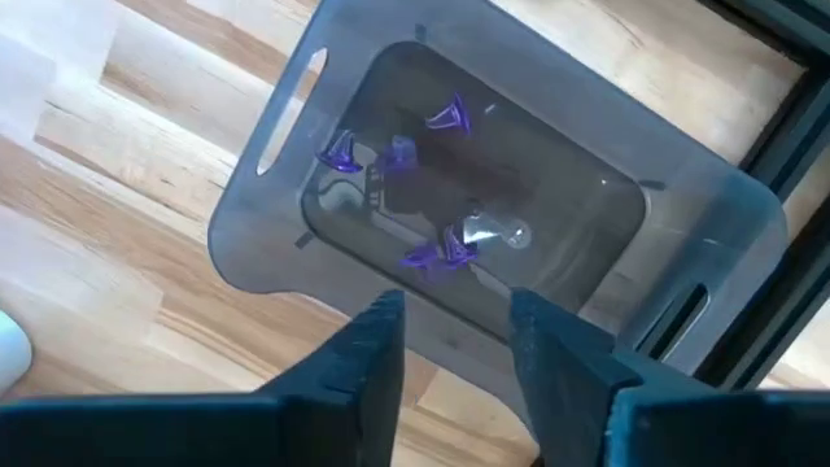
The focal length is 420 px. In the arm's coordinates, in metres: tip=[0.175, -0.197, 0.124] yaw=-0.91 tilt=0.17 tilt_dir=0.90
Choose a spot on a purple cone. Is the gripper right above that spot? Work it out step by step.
Purple cone: at (339, 156)
Spot straight below the gripper: (452, 221)
Offset right in the picture ≈ -0.063 m
Offset up in the picture ≈ 0.036 m
Picture right, in the arm's axes = (cos(yaw), sin(yaw)) = (cos(-0.91), sin(-0.91)) = (0.614, -0.790)
Picture up, in the arm's axes = (-sin(yaw), cos(yaw)) = (0.790, 0.614)
Move = offset right * picture right + offset up * picture up = -0.063 * (0.614, -0.790) + 0.036 * (0.790, 0.614) = (-0.010, 0.072) m
New position = tip + move = (0.175, -0.197) + (-0.010, 0.072) = (0.165, -0.125) m
Distance to move = sqrt((-0.010)^2 + 0.072^2) = 0.073 m
Lined up (within 0.02 m)? 0.073 >= 0.02, so no
